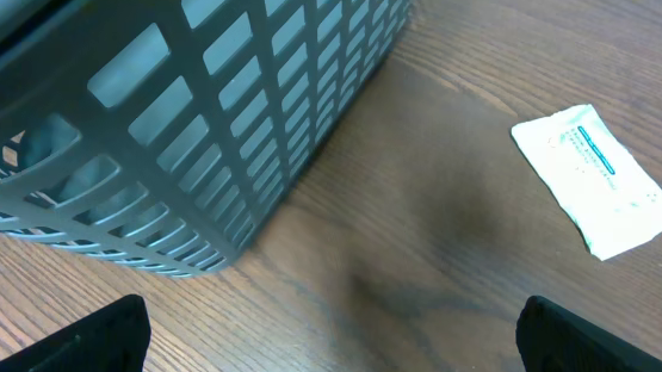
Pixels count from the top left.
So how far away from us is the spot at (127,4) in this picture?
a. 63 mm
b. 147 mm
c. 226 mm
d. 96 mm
d
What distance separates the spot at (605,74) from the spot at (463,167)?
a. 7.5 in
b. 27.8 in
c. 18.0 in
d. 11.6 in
a
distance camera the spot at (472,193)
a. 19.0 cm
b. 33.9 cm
b
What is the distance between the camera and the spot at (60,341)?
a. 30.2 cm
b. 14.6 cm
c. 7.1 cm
c
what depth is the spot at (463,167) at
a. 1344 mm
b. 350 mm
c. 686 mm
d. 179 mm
b
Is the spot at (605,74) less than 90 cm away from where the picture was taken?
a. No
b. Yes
b
